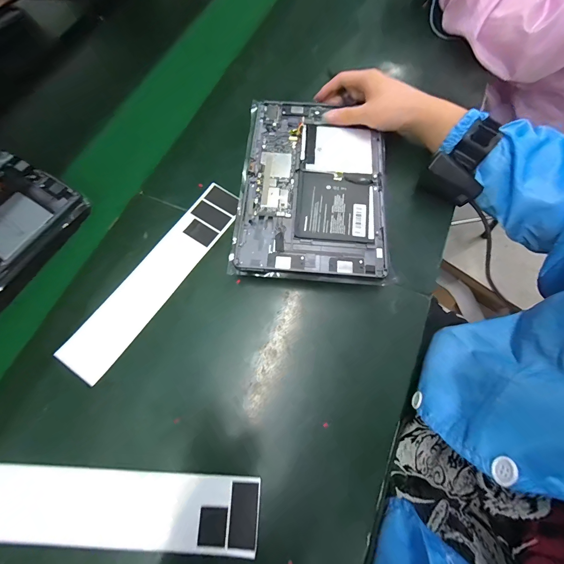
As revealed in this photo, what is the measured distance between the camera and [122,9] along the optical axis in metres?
1.047

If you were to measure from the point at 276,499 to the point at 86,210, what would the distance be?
1.309 feet

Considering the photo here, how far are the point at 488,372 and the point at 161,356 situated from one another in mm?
337

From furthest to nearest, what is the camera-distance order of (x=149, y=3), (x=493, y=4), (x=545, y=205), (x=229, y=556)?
(x=149, y=3) → (x=493, y=4) → (x=545, y=205) → (x=229, y=556)

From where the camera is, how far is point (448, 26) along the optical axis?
0.490 metres

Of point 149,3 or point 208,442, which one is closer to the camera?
point 208,442

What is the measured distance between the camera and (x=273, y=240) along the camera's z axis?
342 millimetres

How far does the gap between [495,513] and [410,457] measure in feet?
0.428

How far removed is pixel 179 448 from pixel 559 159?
50.6 cm

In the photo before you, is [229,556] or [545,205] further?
[545,205]

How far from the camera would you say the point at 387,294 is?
33.8 centimetres

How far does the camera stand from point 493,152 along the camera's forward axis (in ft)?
1.156

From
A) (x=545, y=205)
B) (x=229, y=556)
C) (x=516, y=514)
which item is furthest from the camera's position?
(x=545, y=205)

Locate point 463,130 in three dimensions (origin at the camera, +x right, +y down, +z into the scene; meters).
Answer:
(0.214, -0.178, 0.355)

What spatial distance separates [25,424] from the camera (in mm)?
292

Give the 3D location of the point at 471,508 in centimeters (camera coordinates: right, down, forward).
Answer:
(17.0, 20.4, 27.0)

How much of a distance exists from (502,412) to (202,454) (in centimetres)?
27.1

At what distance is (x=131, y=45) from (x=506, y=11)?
119.6 cm

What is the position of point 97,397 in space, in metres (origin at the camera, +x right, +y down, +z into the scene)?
(-0.190, 0.119, 0.309)

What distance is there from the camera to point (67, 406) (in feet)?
0.992

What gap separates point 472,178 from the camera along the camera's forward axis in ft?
1.189

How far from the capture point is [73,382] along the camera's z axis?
0.312 meters
